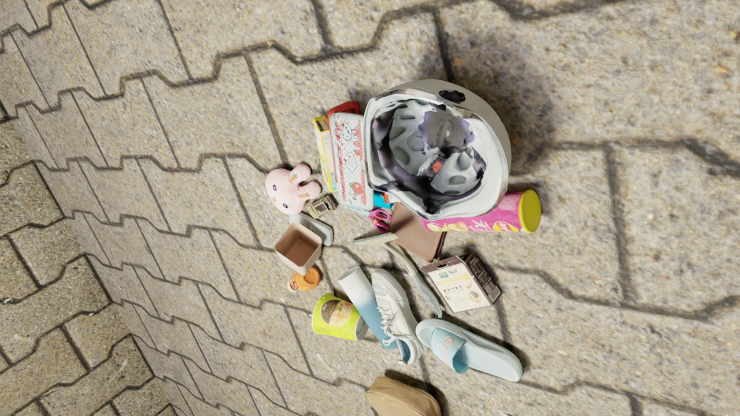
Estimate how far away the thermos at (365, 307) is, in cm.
129.3
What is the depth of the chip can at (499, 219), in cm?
94.6
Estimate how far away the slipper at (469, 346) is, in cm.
114.4
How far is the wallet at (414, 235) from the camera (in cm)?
109.2
